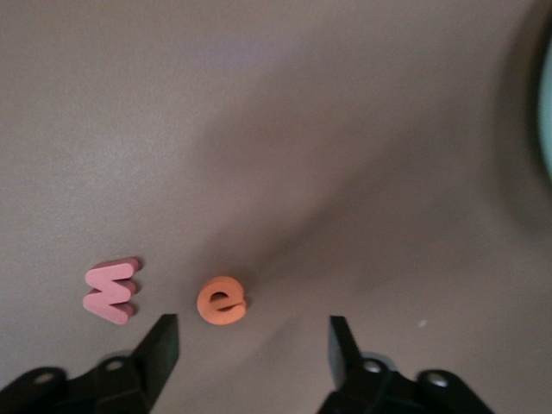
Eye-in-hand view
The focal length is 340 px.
Q1. Tell me the distance between the camera and the spot at (383, 312).
A1. Somewhere near 19.7 centimetres.

Q2. Please report the distance between the lens and the spot at (492, 361).
A2. Somewhere near 21.0 centimetres.

Q3. I'm wondering how far the spot at (269, 159) is from the spot at (232, 297).
A3. It's about 7.6 centimetres.

Q4. Say whether the spot at (52, 256) is located less than 10 centimetres from the camera that shot this. Return a boolean.
A4. False

Q5. How far does the camera sit from the spot at (232, 297)?
A5. It's roughly 18.0 centimetres from the lens.

Q6. Tell me the distance from the viewpoint to the spot at (27, 143).
A6. Looks like 16.3 centimetres.

Q7. How far does the spot at (27, 143) sit from the spot at (52, 256)?
A7. I'd say 5.9 centimetres.

Q8. Next, the distance between the spot at (503, 129) and the spot at (492, 361).
A8. Just about 14.4 centimetres.

